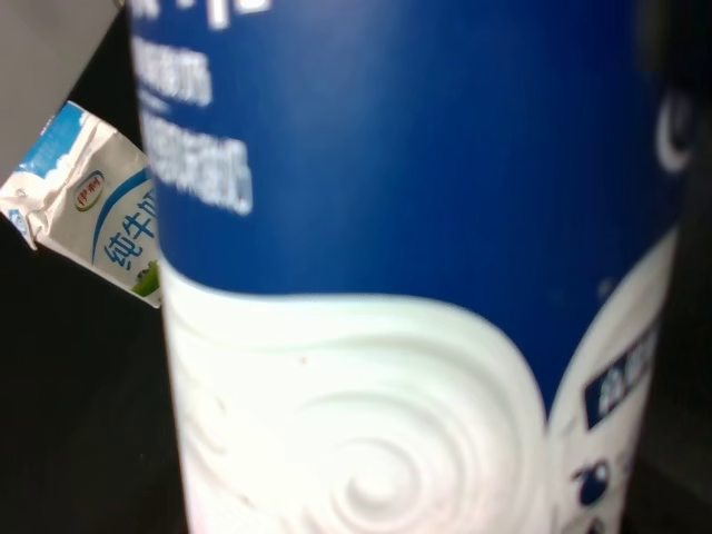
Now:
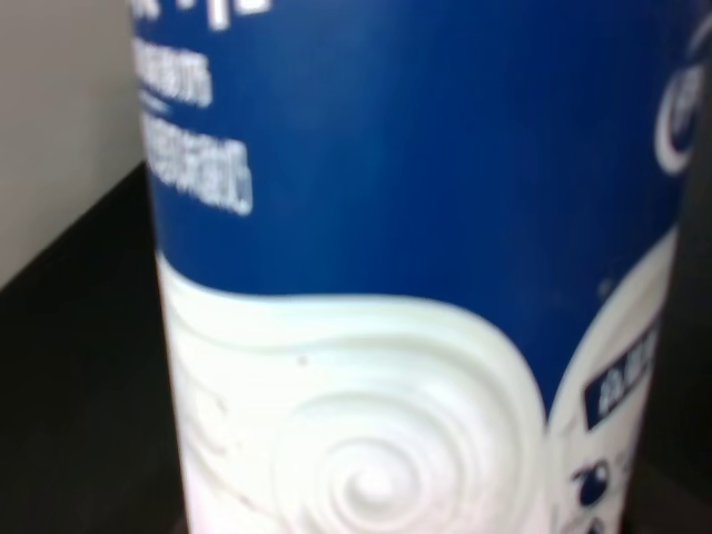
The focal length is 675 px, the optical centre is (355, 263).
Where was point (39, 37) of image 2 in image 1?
out of view
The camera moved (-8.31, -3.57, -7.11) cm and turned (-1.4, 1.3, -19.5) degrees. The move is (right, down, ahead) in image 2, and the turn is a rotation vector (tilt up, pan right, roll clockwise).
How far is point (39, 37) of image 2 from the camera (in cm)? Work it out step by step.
Match in image 1: out of view, so can't triangulate
Depth by eye ≈ 56.9 cm
